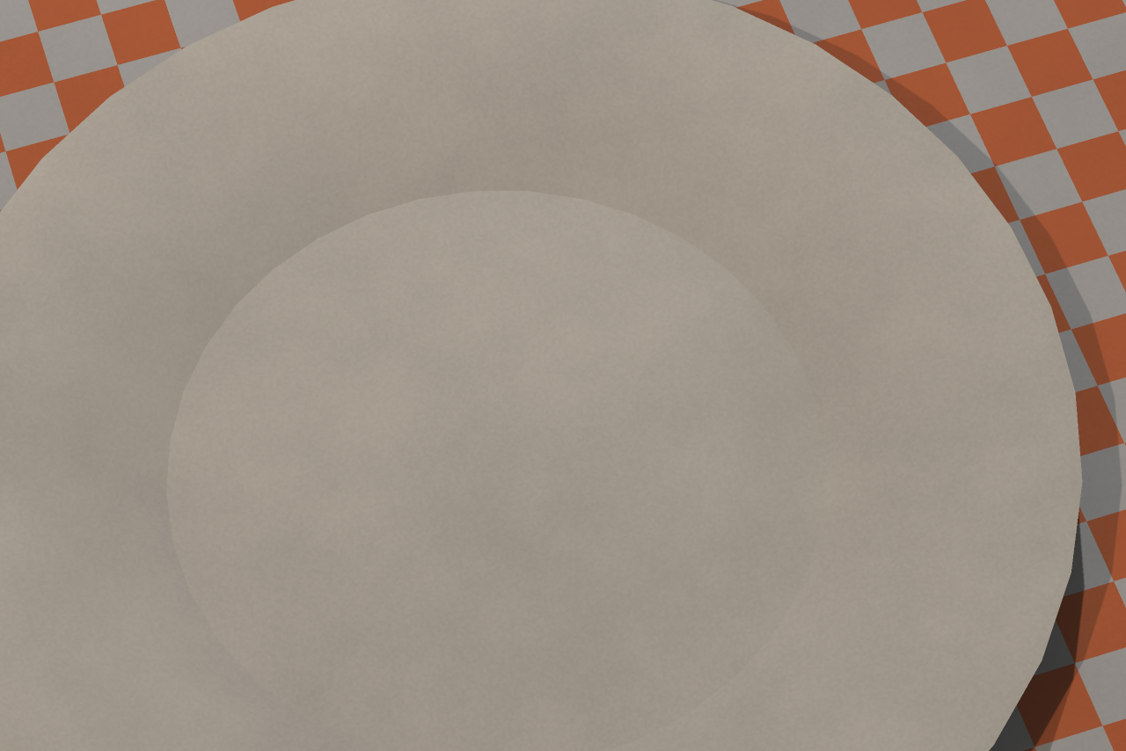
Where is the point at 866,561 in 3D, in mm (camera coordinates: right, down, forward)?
(55, 34, 642)

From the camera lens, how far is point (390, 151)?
688 millimetres

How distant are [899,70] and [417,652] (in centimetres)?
15.9

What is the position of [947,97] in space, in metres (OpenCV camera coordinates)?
(0.076, -0.055, 0.702)

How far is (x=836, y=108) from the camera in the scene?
0.684 m

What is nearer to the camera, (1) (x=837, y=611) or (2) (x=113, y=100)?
(1) (x=837, y=611)

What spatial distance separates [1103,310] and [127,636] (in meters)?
0.195

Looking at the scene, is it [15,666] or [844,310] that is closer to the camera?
[15,666]

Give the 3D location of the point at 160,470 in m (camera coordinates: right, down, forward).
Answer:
(-0.074, 0.017, 0.656)

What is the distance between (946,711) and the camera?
0.620 m

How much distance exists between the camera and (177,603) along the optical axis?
64.2 centimetres

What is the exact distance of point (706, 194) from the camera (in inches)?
26.86

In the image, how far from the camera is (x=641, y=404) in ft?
2.176

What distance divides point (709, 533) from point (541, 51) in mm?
107

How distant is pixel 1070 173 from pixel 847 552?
98 mm

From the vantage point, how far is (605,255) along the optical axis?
68.0 cm

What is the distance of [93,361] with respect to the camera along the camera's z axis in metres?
0.662

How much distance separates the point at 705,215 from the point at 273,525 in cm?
10.4

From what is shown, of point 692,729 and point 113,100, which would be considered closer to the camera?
point 692,729

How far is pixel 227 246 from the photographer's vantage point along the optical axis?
2.223ft

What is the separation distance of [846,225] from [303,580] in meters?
0.124
